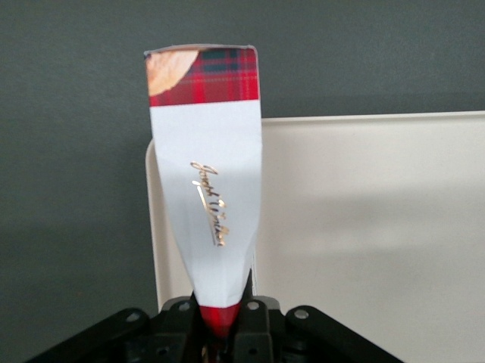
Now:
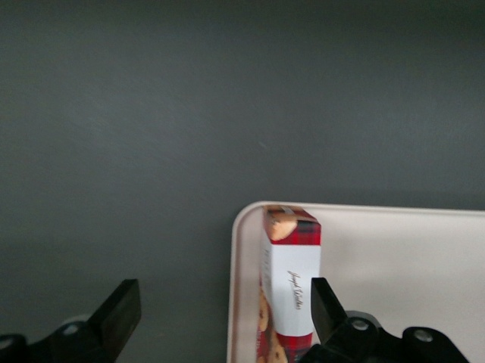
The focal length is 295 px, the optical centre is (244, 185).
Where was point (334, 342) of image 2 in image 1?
on the gripper
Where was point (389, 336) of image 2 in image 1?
on the gripper
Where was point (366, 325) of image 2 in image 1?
on the gripper
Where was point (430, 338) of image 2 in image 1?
on the gripper
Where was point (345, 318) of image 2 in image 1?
on the gripper
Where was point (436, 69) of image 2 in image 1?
out of view
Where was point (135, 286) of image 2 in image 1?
on the gripper
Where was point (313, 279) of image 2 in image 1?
on the gripper
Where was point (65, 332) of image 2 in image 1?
on the gripper
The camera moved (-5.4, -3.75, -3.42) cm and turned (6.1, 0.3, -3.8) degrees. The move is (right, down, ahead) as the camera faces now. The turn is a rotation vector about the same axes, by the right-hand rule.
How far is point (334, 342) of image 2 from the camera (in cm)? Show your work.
Match in image 1: it moves with the camera, so can't triangulate
Estimated depth ≈ 9.2 cm
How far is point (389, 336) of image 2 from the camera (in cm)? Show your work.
Match in image 1: it moves with the camera, so can't triangulate
Estimated depth ≈ 10.3 cm
